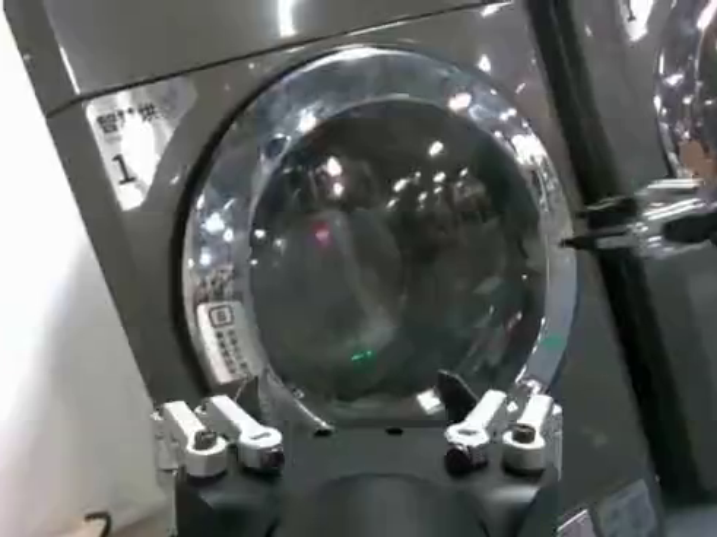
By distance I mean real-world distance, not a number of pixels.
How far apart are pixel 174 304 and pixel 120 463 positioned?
36.69 inches

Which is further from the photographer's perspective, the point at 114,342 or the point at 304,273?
the point at 114,342

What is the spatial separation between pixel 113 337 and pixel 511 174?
1.063 metres

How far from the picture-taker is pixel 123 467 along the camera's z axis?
1.234 m

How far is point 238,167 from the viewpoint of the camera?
0.550 meters

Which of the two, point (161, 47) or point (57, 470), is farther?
point (57, 470)

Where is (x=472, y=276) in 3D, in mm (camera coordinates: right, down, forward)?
(160, 12, 692)

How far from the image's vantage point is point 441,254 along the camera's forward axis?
0.685 meters

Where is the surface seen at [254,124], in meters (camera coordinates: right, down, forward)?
(-0.120, -0.166, 0.553)

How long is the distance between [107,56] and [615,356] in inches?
32.38

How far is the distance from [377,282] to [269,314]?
0.506 ft

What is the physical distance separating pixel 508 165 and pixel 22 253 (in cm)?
114.6

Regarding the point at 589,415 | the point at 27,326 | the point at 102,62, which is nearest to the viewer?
the point at 102,62

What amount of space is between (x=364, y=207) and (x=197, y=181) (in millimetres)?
221

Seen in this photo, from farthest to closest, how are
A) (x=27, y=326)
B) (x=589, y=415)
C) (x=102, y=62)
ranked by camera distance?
(x=27, y=326)
(x=589, y=415)
(x=102, y=62)

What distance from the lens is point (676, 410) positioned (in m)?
0.798

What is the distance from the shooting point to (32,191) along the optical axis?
1151 mm

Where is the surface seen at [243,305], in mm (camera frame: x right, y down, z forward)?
(-136, 44, 560)

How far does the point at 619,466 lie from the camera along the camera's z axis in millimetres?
762

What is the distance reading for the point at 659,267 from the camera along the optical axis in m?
0.767

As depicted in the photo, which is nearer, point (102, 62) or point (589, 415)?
point (102, 62)

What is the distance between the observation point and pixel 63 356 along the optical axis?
1.179 m

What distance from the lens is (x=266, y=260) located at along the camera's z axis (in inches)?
23.64
